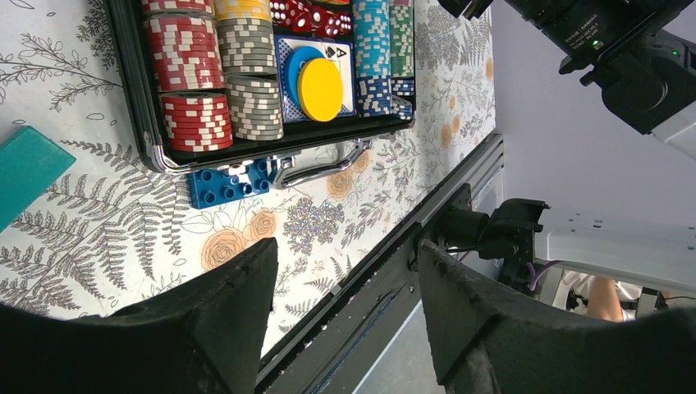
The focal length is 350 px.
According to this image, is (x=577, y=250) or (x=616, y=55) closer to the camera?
(x=616, y=55)

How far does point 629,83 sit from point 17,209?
0.441 m

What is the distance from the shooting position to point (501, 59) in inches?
27.35

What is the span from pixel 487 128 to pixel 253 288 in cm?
69.6

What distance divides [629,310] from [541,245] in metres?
0.997

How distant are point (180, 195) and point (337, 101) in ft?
0.483

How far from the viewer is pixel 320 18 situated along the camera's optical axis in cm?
29.1

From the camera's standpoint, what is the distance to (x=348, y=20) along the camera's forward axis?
0.318 metres

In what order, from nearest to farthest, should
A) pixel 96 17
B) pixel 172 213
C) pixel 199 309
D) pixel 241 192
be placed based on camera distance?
pixel 199 309 < pixel 96 17 < pixel 172 213 < pixel 241 192

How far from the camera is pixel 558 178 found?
0.748 metres

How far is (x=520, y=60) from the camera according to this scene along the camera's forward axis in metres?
0.677

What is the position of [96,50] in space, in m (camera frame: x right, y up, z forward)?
(-0.145, 0.086, 0.200)

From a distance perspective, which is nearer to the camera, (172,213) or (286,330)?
(172,213)

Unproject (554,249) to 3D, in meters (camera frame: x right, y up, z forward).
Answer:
(0.271, -0.064, 0.464)

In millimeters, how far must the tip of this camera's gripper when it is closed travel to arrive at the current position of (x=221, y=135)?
117

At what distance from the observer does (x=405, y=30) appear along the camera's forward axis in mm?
357

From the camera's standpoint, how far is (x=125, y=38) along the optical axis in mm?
187

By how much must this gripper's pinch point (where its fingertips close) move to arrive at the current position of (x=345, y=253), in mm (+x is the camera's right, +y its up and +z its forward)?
(-3, -41, 253)

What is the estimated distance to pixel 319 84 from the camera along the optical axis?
0.285 m

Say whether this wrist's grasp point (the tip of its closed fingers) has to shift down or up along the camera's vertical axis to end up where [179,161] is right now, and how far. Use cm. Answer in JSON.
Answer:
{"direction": "up", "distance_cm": 4.2}

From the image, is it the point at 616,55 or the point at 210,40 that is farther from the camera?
the point at 616,55

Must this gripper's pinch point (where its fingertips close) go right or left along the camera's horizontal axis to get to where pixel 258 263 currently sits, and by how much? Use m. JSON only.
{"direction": "left", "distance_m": 0.028}

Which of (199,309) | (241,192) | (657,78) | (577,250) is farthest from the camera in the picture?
(577,250)

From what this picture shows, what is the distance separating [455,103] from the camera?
57.9 centimetres

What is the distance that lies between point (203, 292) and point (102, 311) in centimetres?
18.5

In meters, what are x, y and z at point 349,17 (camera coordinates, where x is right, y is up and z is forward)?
(0.000, 0.166, 0.319)

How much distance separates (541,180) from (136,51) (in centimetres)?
79.5
